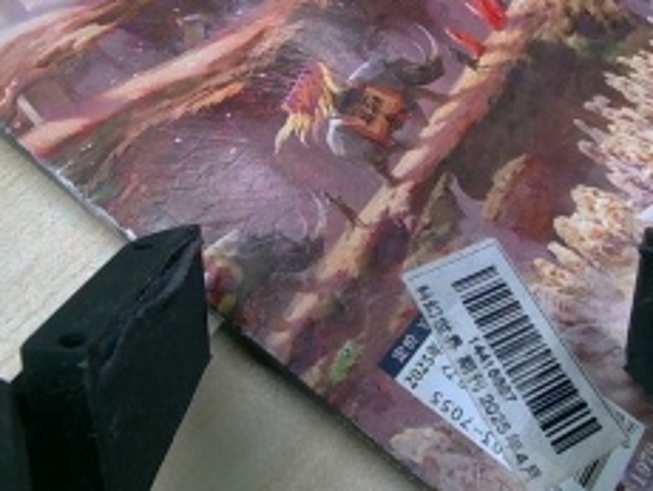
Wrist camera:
The z-distance from the camera to the barcode sticker at (552,421) is 9.8 cm.
Along its longest axis, the barcode sticker at (552,421) measures 4.1 cm.
Comparing the book with the white sticker at (415,364), the object at greater depth is the book.
